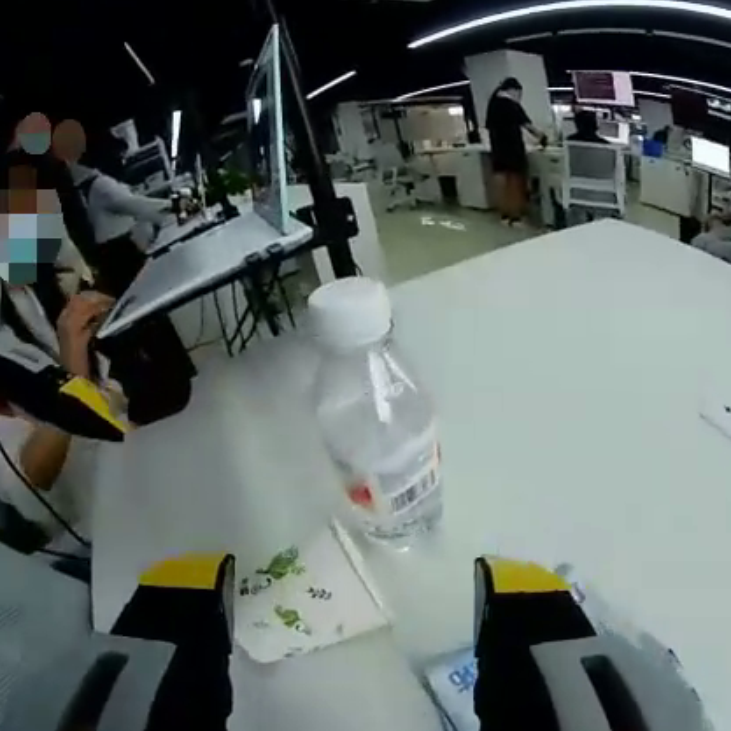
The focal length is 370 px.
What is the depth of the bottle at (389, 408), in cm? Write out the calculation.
Actual size ~ 5.0 cm
Edge pixels: (322, 428), (428, 398)
Apparent size = sqrt((428 - 322)**2 + (428 - 398)**2) = 110 px
Depth = focal length * actual size / apparent size = 370 * 5.0 / 110 = 16.8 cm
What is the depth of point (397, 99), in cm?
406.5
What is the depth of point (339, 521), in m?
0.265
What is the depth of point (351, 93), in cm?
406.4
